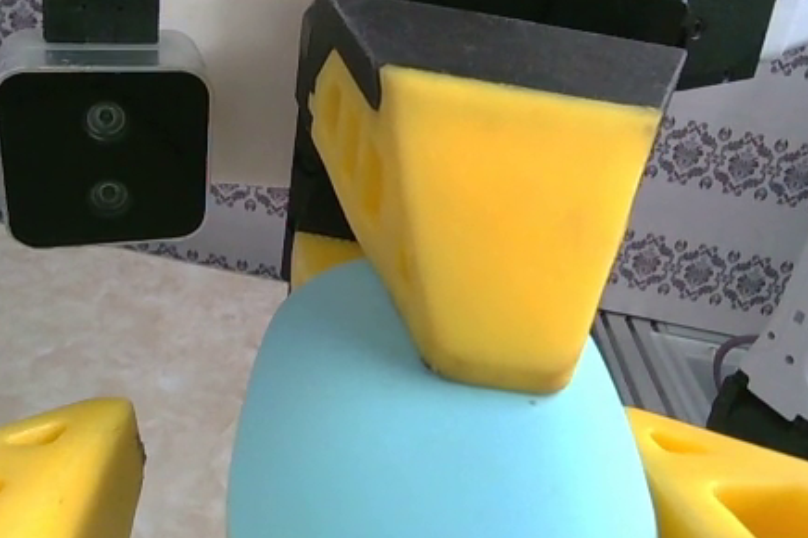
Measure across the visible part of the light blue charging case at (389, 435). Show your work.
True size ≈ 3.8 cm
Edge pixels: (238, 435), (631, 435)
Size in the image = 631 - 238 = 393 px
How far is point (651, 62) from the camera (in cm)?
10.6
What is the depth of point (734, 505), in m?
0.07
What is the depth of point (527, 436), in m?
0.07
